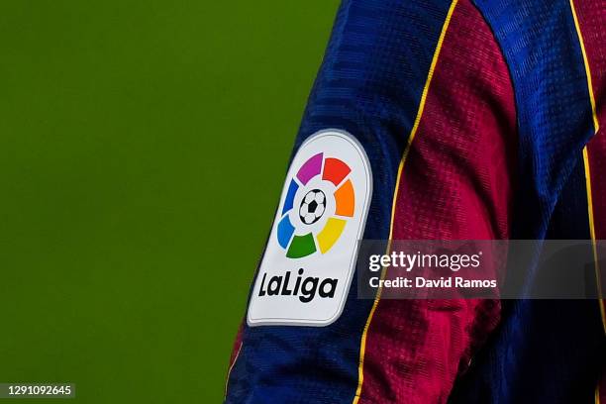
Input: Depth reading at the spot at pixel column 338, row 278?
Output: About 0.707m
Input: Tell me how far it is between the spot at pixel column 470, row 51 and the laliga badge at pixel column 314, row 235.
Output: About 0.101m
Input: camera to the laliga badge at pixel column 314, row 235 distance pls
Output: About 0.711m
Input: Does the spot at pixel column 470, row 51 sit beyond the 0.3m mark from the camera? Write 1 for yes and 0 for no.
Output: 1
